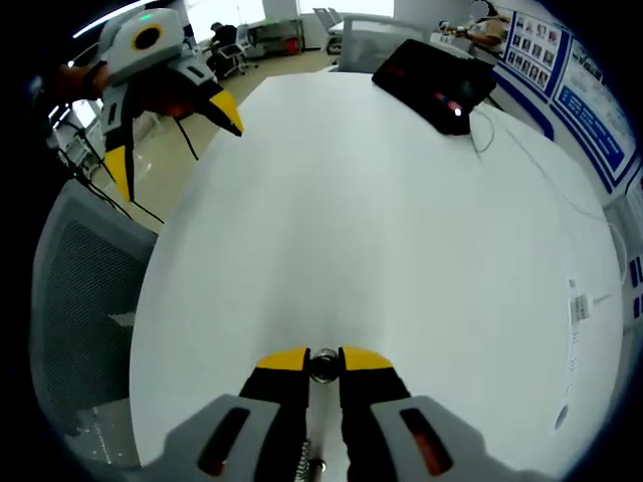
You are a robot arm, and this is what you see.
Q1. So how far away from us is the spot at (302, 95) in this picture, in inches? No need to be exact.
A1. 12

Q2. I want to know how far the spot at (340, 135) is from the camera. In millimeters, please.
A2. 255

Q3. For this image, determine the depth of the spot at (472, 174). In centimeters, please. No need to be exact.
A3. 22

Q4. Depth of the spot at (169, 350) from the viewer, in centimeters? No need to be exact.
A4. 15

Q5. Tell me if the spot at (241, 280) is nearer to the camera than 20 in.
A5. Yes.

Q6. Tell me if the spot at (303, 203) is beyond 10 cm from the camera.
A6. Yes.

